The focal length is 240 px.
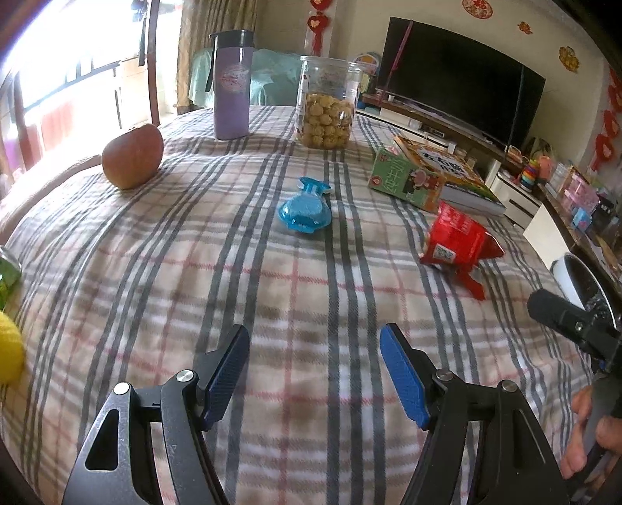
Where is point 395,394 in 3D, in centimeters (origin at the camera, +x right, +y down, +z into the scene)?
(4.8, 7.6, 12.1)

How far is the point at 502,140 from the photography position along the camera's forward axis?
110.2 cm

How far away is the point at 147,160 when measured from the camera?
22.5 centimetres

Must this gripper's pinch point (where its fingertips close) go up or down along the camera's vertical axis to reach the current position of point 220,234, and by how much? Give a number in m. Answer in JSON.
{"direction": "up", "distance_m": 0.060}

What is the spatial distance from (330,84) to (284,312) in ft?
1.059

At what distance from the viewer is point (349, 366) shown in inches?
5.16

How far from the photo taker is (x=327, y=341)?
139 mm

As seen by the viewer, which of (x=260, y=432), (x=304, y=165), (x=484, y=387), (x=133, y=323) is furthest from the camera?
(x=304, y=165)

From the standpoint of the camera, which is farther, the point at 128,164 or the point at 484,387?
the point at 128,164

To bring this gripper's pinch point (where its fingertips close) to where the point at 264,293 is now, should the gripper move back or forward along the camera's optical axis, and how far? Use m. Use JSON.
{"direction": "forward", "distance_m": 0.021}

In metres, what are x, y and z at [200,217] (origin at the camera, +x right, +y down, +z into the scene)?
(-0.100, -0.043, 0.191)

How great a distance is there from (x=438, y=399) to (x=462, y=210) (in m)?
0.286

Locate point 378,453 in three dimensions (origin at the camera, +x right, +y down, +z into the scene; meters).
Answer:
(0.035, 0.102, 0.098)

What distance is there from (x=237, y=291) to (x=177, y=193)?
15.5cm

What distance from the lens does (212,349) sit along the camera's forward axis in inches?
4.93

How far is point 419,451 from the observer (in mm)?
97

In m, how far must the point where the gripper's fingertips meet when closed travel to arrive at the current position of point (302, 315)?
0.018

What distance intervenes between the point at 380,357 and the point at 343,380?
2.8 cm

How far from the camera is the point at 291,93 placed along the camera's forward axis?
1.466m

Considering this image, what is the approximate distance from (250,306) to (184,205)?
0.135 meters

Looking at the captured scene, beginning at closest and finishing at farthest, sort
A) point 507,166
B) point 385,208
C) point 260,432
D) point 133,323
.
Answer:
point 260,432, point 133,323, point 385,208, point 507,166

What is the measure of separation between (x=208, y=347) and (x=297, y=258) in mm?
88

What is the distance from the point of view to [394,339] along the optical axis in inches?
3.94

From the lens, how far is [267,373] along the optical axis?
12.3cm

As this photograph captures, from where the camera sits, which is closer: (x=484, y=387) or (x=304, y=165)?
(x=484, y=387)

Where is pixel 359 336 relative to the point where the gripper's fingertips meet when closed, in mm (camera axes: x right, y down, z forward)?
(28, 9, 13)

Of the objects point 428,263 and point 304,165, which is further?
point 304,165
